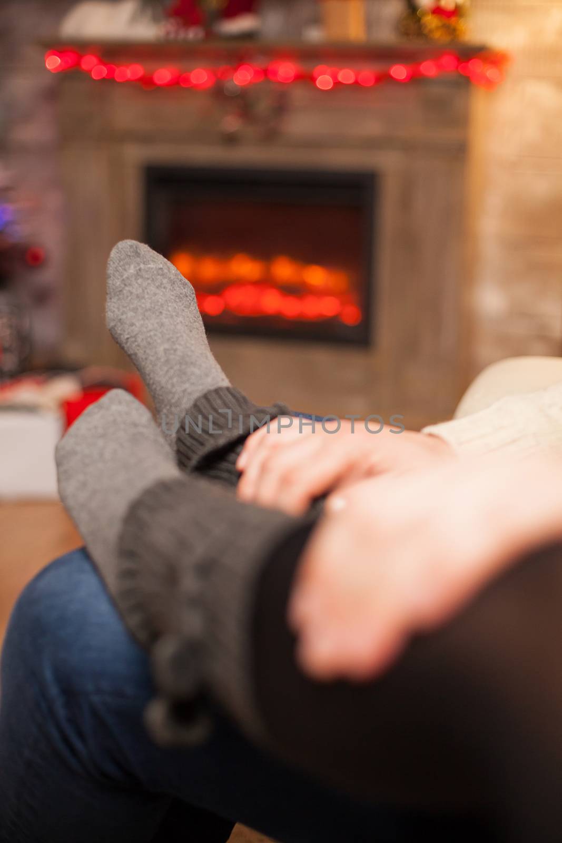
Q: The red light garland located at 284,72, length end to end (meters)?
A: About 1.19 m.
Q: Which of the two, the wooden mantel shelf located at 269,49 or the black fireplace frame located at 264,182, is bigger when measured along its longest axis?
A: The wooden mantel shelf.
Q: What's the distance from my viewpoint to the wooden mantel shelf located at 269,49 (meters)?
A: About 3.49 m.
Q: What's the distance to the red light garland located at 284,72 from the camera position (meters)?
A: About 3.53 m.
